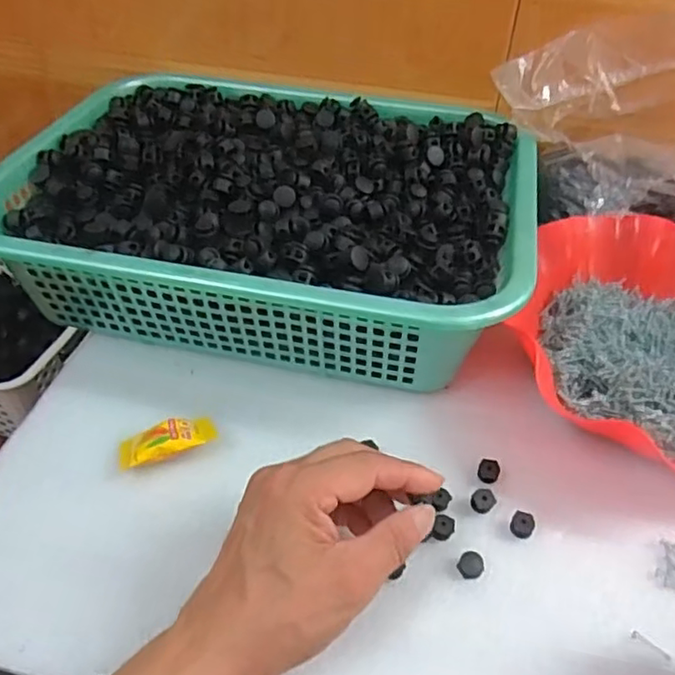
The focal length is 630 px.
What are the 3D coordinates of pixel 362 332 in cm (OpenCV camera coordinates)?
(1.5, -0.3, 39.2)

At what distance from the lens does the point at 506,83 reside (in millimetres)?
515

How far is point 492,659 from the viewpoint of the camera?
31.7cm

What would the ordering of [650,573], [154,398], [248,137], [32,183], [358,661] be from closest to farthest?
[358,661] < [650,573] < [154,398] < [32,183] < [248,137]

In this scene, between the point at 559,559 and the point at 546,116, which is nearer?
the point at 559,559

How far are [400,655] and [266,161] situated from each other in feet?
1.208

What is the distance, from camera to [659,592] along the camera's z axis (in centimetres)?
34.4

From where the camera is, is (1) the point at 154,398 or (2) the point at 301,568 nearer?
(2) the point at 301,568

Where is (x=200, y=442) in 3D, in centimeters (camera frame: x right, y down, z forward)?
(-8.5, 6.5, 39.1)

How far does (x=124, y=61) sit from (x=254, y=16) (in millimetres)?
156

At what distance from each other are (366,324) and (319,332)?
0.113 feet

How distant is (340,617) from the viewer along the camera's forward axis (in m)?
0.275

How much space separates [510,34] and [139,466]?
0.444 m

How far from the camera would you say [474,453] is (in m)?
0.405

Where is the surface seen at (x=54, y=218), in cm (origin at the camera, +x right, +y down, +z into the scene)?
(-20.9, -8.8, 46.4)

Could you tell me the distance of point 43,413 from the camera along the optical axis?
417 millimetres

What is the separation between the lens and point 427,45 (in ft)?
1.792

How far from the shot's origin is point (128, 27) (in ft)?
1.983

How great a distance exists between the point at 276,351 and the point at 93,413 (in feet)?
0.421

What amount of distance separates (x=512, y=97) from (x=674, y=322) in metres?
0.219

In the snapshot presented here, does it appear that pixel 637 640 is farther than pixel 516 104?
No

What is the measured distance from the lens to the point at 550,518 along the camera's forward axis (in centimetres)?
37.4

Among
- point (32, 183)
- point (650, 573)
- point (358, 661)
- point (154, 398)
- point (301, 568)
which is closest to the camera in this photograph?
point (301, 568)
